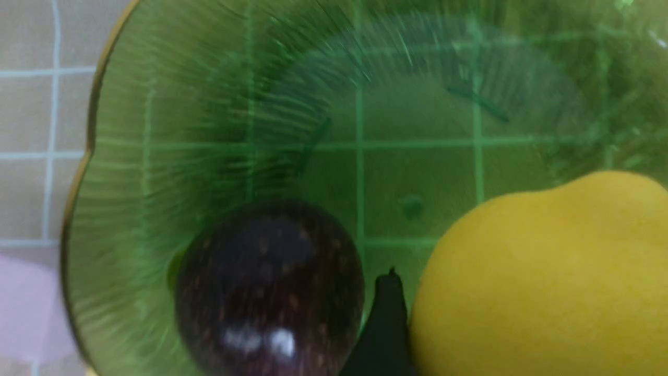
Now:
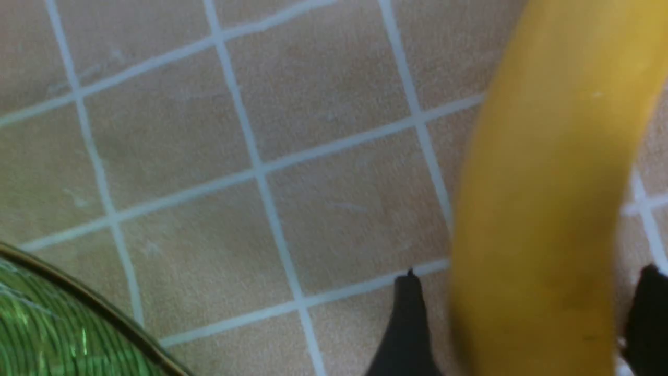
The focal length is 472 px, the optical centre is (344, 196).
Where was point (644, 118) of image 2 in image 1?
out of view
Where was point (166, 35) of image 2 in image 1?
out of view
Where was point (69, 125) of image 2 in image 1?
out of view
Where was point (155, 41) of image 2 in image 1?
out of view
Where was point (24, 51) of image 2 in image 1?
out of view
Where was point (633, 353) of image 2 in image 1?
on the gripper
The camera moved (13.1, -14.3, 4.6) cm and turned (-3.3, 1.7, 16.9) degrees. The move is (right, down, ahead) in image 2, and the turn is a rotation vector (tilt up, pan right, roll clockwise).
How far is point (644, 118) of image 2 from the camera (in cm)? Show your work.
Same point in image 1: out of view, so can't triangulate
Depth ≈ 10.9 cm
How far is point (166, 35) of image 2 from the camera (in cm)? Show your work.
Same point in image 1: out of view, so can't triangulate
Depth ≈ 15.3 cm
